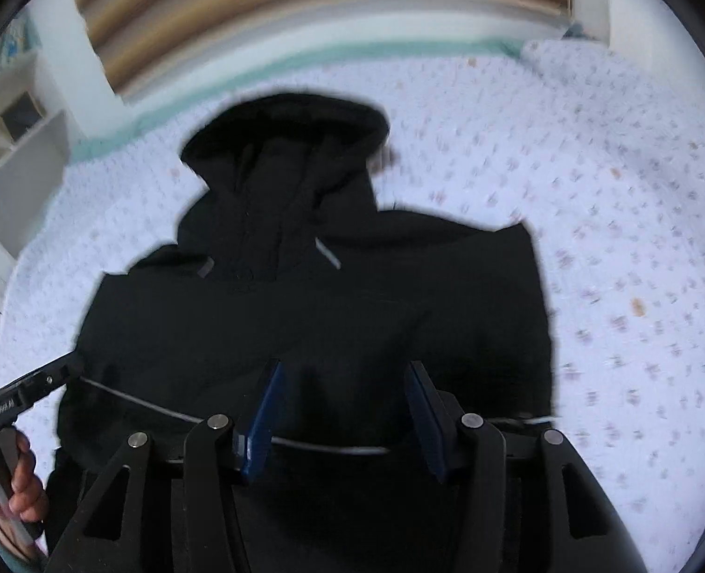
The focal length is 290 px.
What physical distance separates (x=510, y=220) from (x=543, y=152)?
0.16 meters

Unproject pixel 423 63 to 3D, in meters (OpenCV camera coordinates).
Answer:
(0.162, -0.497, 0.491)

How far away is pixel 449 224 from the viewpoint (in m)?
0.22

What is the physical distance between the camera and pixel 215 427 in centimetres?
7.0

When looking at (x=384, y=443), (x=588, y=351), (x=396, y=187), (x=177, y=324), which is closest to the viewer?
(x=384, y=443)

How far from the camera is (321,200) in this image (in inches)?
10.63

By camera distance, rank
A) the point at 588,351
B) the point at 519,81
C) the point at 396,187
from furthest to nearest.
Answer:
the point at 519,81
the point at 396,187
the point at 588,351

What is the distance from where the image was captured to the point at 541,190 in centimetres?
26.2

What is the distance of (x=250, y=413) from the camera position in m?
0.08

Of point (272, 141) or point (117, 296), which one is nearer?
point (117, 296)

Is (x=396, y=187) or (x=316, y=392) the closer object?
(x=316, y=392)

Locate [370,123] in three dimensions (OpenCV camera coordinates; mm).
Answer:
(21, -177, 279)

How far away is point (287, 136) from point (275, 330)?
26.4 cm

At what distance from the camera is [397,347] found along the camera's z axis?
0.512 feet

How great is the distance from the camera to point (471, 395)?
133 millimetres

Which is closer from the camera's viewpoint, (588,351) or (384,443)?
(384,443)

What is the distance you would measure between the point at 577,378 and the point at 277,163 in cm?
36.7

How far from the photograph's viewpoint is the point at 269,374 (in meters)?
0.10

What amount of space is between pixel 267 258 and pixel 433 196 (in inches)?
7.12

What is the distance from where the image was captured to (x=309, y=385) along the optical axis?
154mm

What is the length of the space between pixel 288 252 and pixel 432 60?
0.59 meters

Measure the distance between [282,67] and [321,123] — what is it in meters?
0.50

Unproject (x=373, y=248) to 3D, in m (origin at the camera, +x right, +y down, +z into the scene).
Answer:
(0.017, -0.030, 0.228)
